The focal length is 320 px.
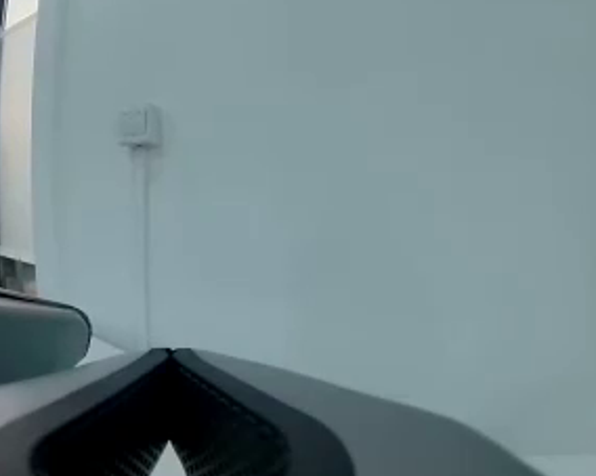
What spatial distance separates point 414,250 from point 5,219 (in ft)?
5.563

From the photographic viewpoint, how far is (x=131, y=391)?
0.076 m

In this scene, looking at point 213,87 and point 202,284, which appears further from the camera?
point 202,284

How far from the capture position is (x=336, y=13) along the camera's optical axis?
1.552ft

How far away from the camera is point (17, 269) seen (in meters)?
1.161

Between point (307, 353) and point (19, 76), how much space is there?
162.7cm

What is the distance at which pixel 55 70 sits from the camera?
21.75 inches

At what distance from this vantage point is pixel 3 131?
1028 mm

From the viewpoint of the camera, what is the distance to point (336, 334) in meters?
0.563

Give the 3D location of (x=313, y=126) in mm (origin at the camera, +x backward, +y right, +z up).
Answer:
(-516, 32, 180)

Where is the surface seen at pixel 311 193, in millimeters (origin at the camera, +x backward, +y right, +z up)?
(-536, 24, 72)

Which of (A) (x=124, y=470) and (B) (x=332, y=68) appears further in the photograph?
(B) (x=332, y=68)

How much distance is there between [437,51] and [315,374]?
0.568m

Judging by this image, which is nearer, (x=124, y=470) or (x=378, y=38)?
(x=124, y=470)

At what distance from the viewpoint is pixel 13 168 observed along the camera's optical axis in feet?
3.449

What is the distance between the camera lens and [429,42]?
46.4 centimetres

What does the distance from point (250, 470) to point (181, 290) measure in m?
0.578

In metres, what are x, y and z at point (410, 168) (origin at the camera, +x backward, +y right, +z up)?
(-0.504, 0.176, 0.102)

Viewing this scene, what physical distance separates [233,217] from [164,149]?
195 millimetres

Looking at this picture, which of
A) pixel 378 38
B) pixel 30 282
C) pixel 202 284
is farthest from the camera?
pixel 30 282

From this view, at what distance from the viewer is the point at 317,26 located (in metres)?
0.481

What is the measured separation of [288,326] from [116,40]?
2.272 feet

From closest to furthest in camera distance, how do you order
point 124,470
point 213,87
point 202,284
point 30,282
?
point 124,470
point 213,87
point 202,284
point 30,282
